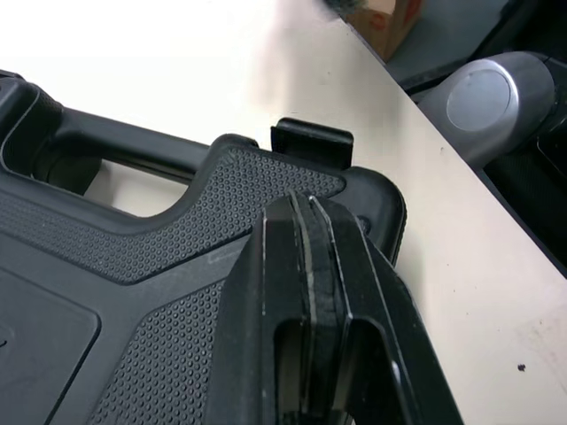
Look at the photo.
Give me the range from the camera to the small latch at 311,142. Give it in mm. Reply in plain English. Estimated at 128 mm.
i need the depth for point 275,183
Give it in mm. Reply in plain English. Maybe 116 mm.
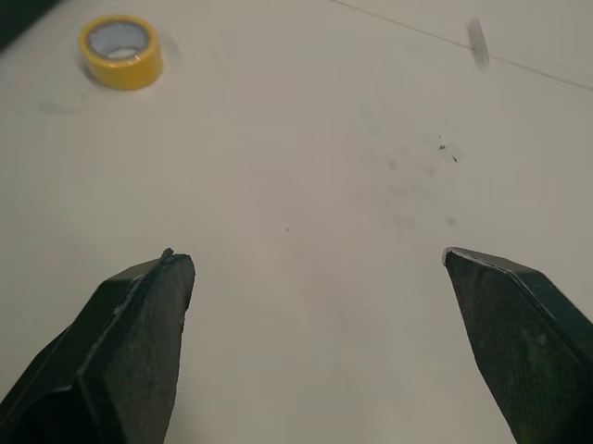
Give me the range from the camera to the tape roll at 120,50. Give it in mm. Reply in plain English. Estimated at 239 mm.
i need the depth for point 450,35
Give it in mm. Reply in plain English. Maybe 295 mm.
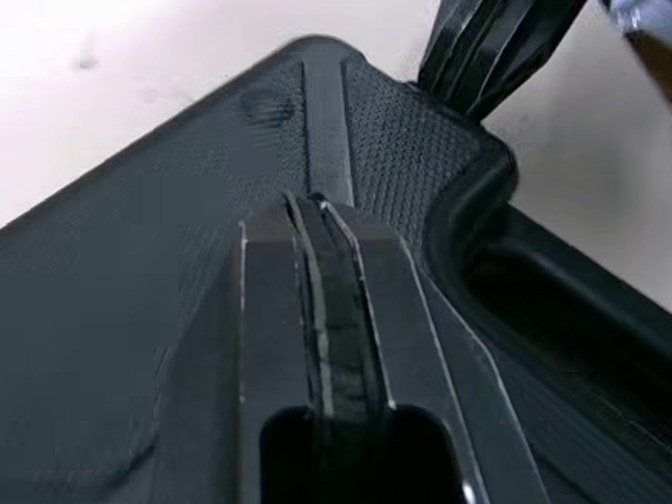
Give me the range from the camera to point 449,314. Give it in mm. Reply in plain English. Estimated at 68 mm.
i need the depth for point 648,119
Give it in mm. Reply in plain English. Maybe 287 mm.
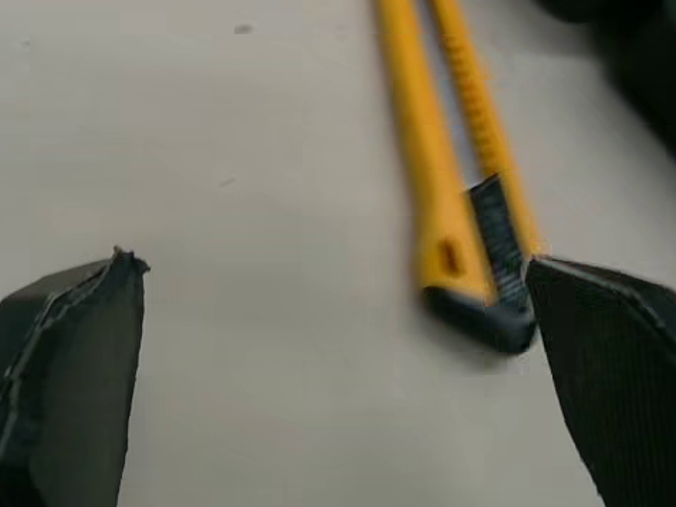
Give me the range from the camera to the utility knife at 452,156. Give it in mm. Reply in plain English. Estimated at 162 mm.
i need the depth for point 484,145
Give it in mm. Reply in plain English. Maybe 169 mm.
